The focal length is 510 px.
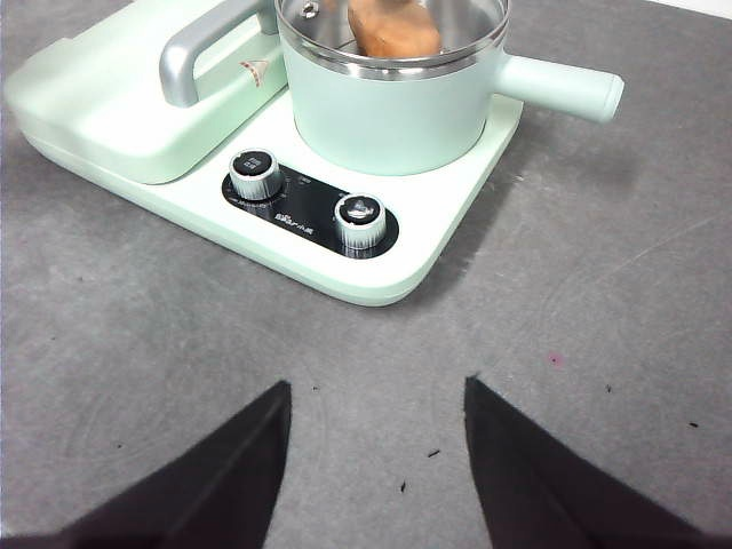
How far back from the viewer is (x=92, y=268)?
0.39 metres

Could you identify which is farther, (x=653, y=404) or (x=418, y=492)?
(x=653, y=404)

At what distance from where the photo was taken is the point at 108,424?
32.3 centimetres

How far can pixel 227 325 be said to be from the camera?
1.196 ft

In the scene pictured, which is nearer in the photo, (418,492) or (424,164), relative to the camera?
(418,492)

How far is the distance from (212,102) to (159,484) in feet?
1.13

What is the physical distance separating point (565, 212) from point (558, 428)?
0.19 metres

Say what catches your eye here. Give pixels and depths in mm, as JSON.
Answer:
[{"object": "potato", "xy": [395, 28], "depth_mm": 347}]

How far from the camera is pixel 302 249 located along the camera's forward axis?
1.097 ft

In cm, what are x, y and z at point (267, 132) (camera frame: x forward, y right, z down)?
(40.2, -8.4, -11.0)

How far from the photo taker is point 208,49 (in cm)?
39.6

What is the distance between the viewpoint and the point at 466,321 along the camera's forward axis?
36.7cm

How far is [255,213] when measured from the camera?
0.35 metres

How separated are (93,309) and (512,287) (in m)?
0.30

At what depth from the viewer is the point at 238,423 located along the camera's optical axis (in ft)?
0.32

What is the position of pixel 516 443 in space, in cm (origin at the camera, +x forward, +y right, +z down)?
(8.9, 2.4, 2.9)

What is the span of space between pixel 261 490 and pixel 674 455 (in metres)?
0.30

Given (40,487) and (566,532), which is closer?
(566,532)
